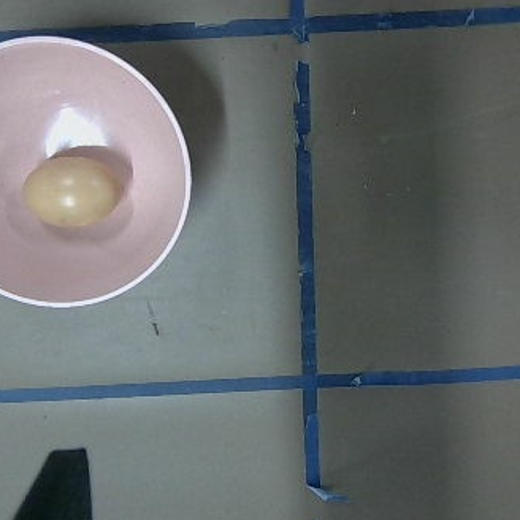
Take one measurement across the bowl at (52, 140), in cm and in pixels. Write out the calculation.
Real span ≈ 14.9 cm
Edge pixels: (52, 37), (52, 306)
Apparent span = 306 − 37 = 269 px
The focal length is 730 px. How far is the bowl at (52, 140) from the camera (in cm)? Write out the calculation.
Distance = focal length × real span / apparent span = 730 × 14.9 / 269 = 40.4 cm
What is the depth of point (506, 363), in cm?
49.9
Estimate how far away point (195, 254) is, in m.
0.479
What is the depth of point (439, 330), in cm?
49.3
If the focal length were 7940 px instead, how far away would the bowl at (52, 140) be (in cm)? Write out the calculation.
Distance = focal length × real span / apparent span = 7940 × 14.9 / 269 = 439.8 cm
